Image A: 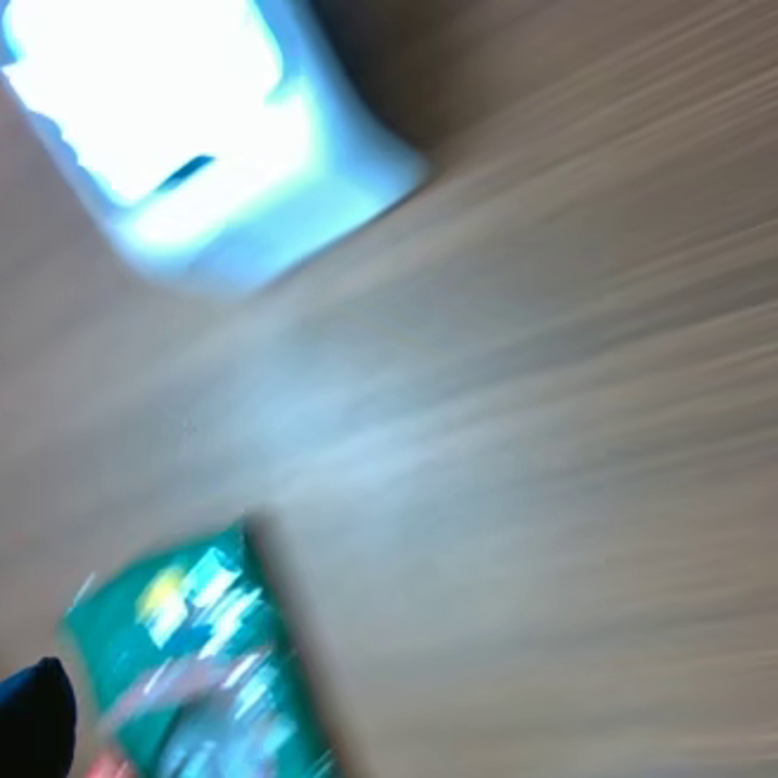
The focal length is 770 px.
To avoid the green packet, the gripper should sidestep right.
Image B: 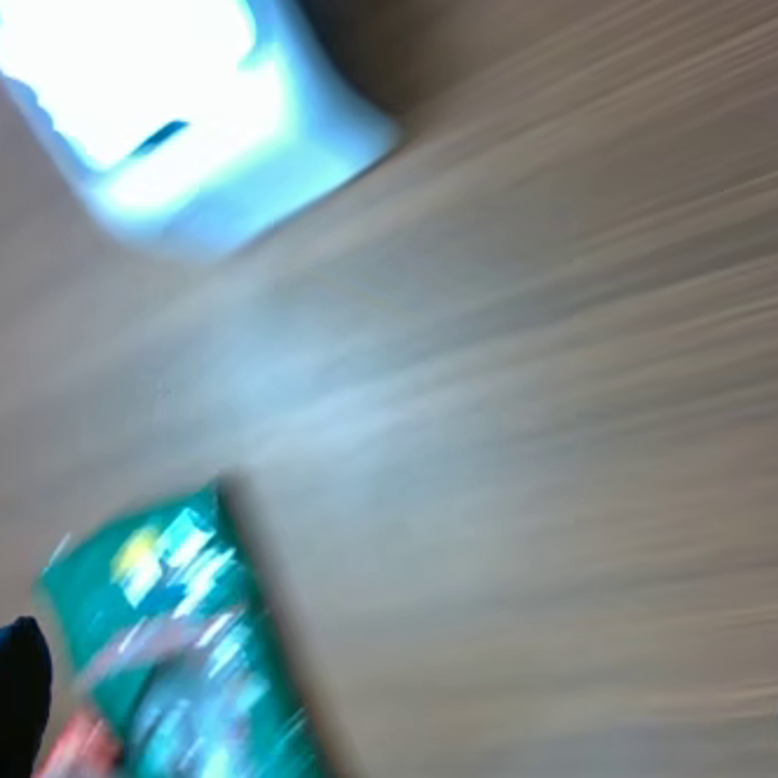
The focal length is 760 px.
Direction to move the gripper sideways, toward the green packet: left.
